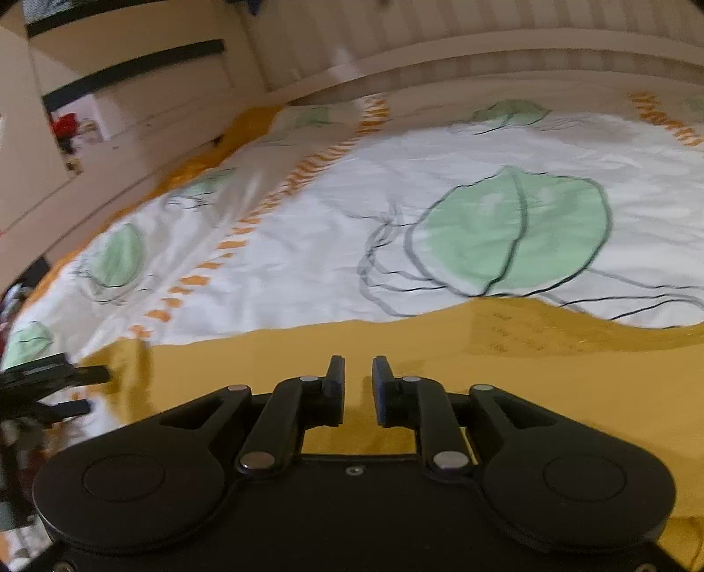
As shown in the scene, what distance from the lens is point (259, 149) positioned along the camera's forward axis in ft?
2.32

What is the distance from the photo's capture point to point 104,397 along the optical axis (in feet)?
0.83

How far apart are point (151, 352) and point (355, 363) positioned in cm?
24.0

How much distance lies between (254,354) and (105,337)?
30.8cm

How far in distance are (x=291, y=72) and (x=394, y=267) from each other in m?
1.09

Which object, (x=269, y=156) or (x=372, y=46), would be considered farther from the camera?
(x=372, y=46)

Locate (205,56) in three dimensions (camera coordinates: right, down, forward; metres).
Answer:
(-0.522, -0.804, 0.834)

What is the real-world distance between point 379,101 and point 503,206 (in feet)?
2.46

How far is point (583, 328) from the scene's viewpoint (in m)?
0.17

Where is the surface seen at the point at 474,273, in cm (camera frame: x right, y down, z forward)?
(10.0, -1.3, 26.8)

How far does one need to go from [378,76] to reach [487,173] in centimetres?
73.6

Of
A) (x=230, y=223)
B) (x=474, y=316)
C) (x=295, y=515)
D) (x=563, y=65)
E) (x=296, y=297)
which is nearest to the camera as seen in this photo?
(x=295, y=515)

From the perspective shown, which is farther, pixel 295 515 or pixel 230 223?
pixel 230 223

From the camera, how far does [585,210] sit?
0.27 m

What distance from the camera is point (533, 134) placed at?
1.582 feet

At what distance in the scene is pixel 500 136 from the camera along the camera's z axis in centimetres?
51.8

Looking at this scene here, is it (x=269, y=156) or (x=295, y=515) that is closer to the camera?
(x=295, y=515)

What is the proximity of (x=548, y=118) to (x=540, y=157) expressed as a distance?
24.3 cm

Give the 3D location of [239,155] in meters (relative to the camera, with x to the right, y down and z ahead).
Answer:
(-0.286, -0.325, 0.722)

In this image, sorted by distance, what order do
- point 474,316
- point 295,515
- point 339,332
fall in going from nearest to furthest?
point 295,515, point 474,316, point 339,332

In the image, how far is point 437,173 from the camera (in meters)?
0.46

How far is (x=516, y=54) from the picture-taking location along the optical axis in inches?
27.48

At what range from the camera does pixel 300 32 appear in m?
0.90
